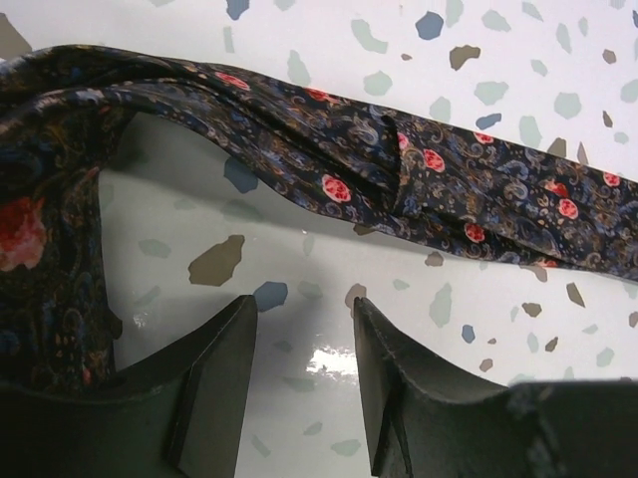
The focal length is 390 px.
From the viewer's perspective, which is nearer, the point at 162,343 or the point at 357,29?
the point at 162,343

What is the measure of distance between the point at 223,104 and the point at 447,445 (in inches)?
4.38

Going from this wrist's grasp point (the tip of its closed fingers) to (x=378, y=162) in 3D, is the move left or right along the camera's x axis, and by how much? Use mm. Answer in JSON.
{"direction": "right", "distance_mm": 29}

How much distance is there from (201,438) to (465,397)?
0.053 m

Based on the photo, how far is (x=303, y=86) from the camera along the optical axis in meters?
0.163

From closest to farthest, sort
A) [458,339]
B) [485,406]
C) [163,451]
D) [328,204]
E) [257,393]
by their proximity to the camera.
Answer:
[485,406], [163,451], [328,204], [257,393], [458,339]

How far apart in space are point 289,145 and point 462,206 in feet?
0.261

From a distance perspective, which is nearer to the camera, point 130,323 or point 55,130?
point 55,130

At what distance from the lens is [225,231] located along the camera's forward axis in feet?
0.510

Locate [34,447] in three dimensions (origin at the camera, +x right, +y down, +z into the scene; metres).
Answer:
(-0.029, 0.020, 0.038)

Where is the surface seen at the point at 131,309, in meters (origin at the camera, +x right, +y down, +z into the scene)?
(-0.073, 0.025, 0.145)

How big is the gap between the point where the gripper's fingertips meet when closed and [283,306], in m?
0.018

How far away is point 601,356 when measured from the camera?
0.222m

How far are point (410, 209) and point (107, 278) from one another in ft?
0.387

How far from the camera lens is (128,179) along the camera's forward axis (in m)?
0.144

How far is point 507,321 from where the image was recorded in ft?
0.658

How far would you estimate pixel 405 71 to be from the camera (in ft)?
0.583

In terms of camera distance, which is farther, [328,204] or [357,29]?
[357,29]

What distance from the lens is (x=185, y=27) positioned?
0.148 metres

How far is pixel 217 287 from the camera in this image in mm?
155

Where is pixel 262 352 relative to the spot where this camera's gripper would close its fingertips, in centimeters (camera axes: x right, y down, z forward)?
(-1.8, 2.1, 1.3)

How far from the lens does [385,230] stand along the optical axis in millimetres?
145

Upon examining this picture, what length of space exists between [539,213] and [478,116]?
5.7cm

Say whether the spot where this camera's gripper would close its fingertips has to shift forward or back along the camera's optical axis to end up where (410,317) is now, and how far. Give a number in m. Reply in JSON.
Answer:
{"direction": "forward", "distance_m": 0.034}

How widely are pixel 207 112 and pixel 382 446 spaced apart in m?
0.096

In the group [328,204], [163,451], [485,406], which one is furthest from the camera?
[328,204]

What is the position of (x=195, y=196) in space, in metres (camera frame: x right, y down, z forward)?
(-0.051, -0.018, 0.151)
